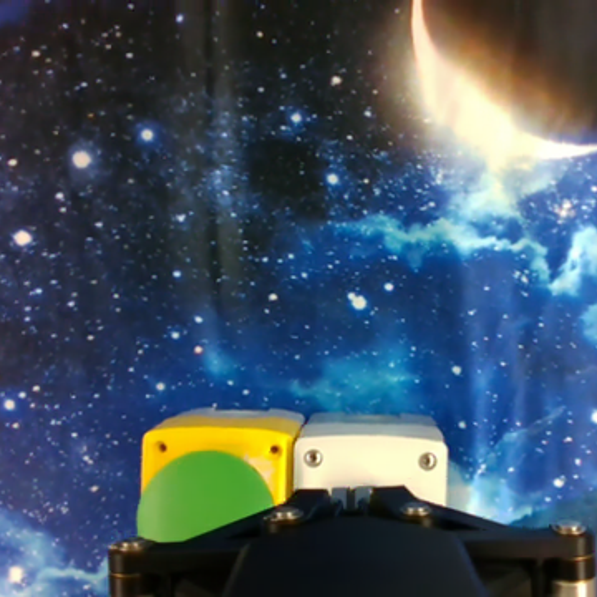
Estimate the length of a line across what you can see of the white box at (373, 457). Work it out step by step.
Actual size ≈ 7.0 cm
Opposite edges: (294, 456), (448, 459)
Size in the image = √((448 - 294)² + (459 - 456)²) = 154 px
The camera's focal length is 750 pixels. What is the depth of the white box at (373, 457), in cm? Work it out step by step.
Depth = focal length · actual size / size in the image = 750 · 7.0 / 154 = 34.1 cm
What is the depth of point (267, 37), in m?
0.407
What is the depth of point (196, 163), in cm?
40.9
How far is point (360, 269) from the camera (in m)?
0.408
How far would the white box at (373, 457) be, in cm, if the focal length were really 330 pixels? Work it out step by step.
Depth = focal length · actual size / size in the image = 330 · 7.0 / 154 = 15.0 cm
